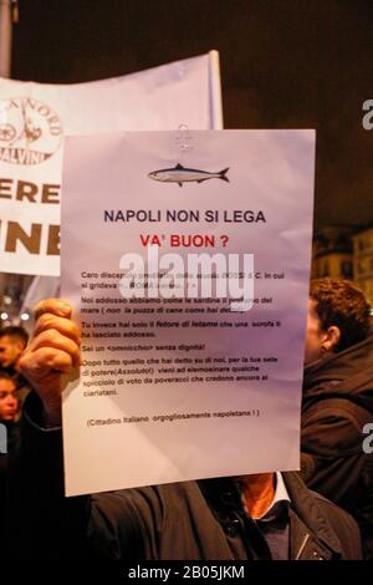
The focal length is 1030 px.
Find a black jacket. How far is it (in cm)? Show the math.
Pixel: (156, 514)
Opposite edges: (11, 497), (359, 542)
Apparent size = √((359 - 11)² + (542 - 497)²) = 351 px
True size ≈ 52.0 cm
Depth = focal length · true size / apparent size = 1030 · 52.0 / 351 = 152.6 cm
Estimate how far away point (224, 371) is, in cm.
137.9
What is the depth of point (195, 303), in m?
1.36
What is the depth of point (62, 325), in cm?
130.4
